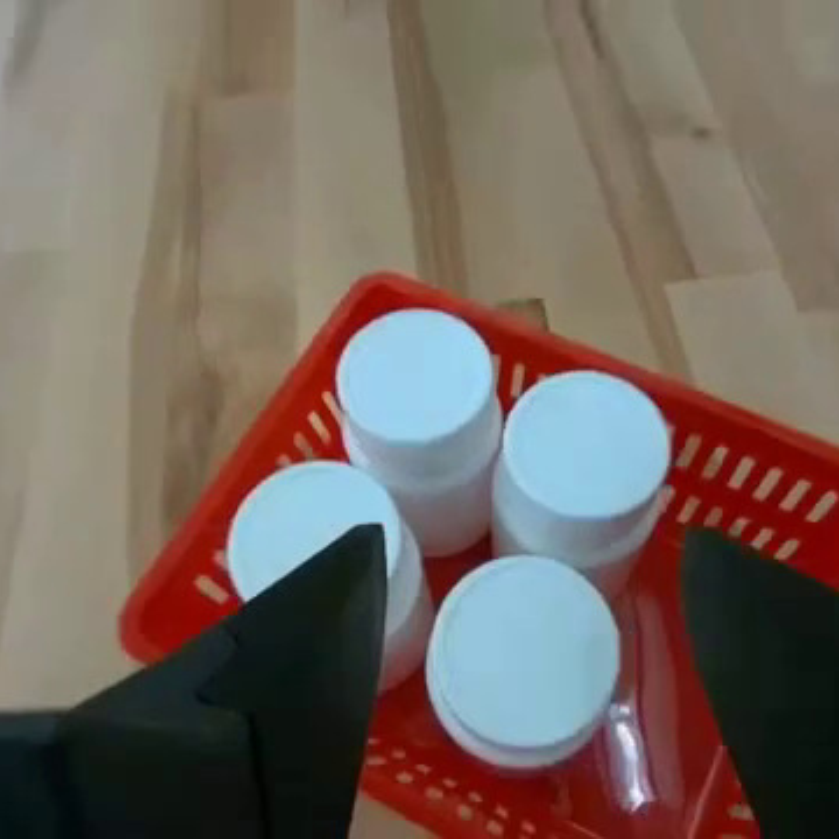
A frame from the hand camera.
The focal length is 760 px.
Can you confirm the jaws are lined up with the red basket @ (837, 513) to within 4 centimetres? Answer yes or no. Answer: no
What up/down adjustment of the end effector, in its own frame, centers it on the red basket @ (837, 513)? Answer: 2.8 centimetres down
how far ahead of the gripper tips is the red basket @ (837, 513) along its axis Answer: 7.0 centimetres
